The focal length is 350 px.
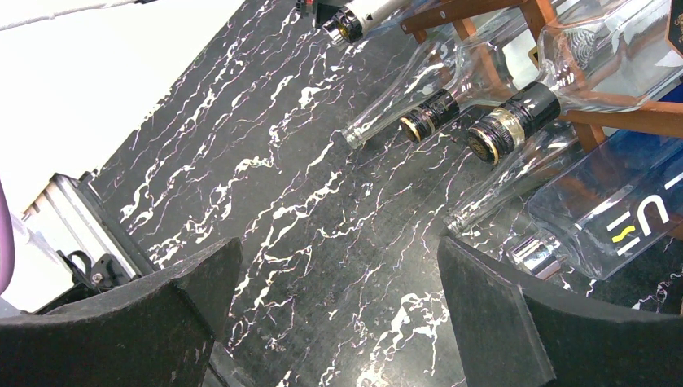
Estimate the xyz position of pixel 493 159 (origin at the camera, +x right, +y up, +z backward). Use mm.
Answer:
(98, 22, -227)

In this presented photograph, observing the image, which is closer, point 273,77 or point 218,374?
point 218,374

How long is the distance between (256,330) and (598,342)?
0.47m

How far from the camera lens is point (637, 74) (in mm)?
213

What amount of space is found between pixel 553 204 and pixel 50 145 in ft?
2.56

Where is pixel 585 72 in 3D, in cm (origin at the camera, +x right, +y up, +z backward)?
(15.3, 7.6, -22.0)

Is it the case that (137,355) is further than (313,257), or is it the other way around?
(313,257)

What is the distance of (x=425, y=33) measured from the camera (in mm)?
444

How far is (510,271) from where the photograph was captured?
10.0cm

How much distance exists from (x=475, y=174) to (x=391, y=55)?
0.754 feet

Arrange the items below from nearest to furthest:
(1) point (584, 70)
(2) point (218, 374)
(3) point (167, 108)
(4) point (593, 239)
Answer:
(1) point (584, 70), (4) point (593, 239), (2) point (218, 374), (3) point (167, 108)

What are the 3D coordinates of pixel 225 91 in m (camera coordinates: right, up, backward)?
(-0.203, 0.177, -0.616)

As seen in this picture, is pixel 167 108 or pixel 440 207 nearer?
pixel 440 207

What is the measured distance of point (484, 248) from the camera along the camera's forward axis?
1.373ft

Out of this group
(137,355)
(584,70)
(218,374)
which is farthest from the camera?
(218,374)

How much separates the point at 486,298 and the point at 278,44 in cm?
61.1

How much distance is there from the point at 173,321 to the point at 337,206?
401mm

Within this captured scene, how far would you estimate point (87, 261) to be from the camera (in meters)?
0.56

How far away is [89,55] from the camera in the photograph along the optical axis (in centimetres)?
59.5

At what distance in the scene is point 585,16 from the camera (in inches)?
8.74

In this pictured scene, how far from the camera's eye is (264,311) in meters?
0.47

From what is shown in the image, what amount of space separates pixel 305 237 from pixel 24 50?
1.673 feet

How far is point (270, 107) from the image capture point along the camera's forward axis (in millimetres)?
576
